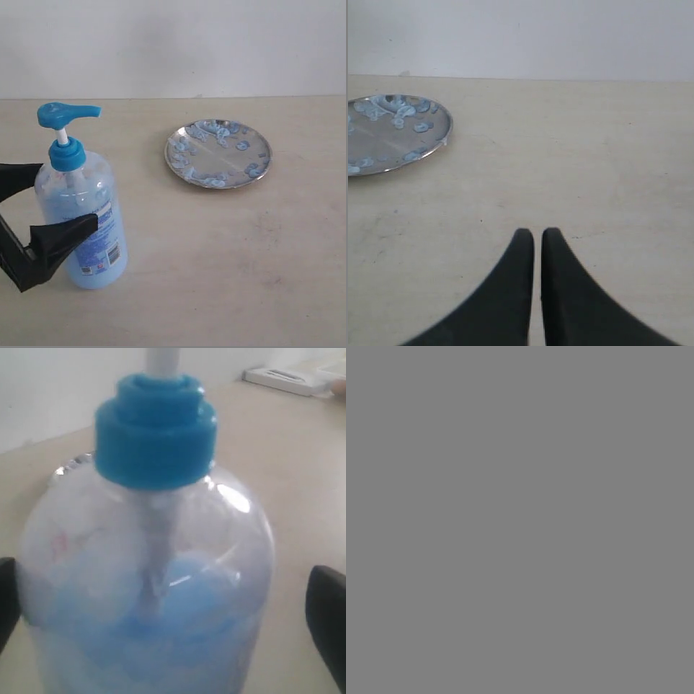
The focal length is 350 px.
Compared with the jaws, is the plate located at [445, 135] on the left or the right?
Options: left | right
left
